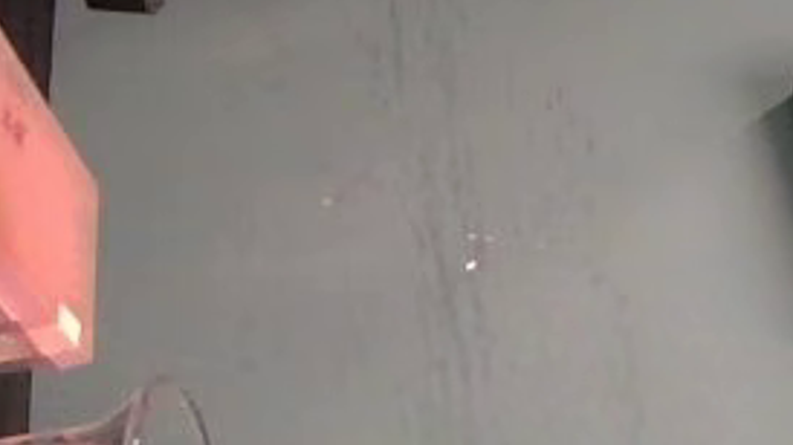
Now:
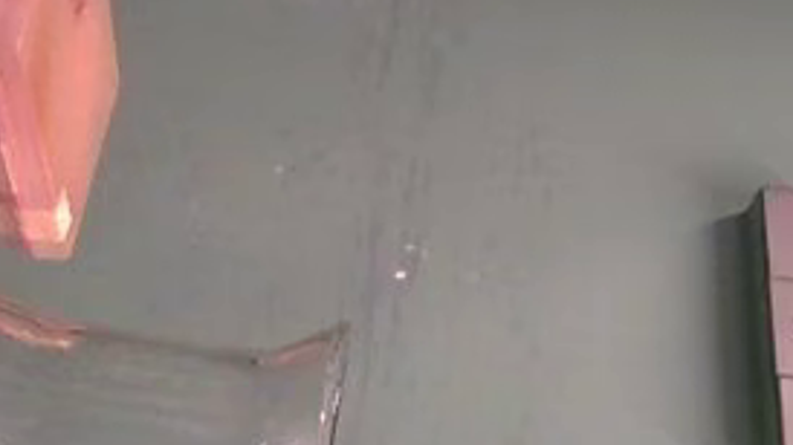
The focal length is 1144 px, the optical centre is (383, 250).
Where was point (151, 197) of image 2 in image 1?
[218, 266]
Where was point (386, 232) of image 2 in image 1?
[445, 229]
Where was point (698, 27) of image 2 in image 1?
out of view
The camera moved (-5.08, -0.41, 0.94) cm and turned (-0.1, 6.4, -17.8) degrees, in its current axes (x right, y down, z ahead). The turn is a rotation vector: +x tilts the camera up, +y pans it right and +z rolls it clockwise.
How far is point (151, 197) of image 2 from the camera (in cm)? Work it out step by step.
Match in image 1: (218, 266)
Lens distortion: small
Corrected for the turn = (218, 266) rotated by (0.1, -6.4, 17.8) degrees = (90, 192)
Disparity in x = 90 - 151 = -61 px
Pixels from centre = 90 - 383 = -293 px
Depth = (focal length * move right - pixels from centre * move ahead) / disparity = (1144 * (-5.08) - (-293) * 0.94) / (-61) = (-5811.52 - (-275.42)) / (-61) = -5536.1 / (-61) = 90.8 cm
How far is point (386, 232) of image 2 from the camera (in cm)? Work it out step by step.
Match in image 1: (445, 229)
Lens distortion: small
Corrected for the turn = (445, 229) rotated by (0.1, -6.4, 17.8) degrees = (323, 227)
Disparity in x = 323 - 386 = -63 px
Pixels from centre = 323 - 383 = -60 px
Depth = (focal length * move right - pixels from centre * move ahead) / disparity = (1144 * (-5.08) - (-60) * 0.94) / (-63) = (-5811.52 - (-56.4)) / (-63) = -5755.12 / (-63) = 91.4 cm
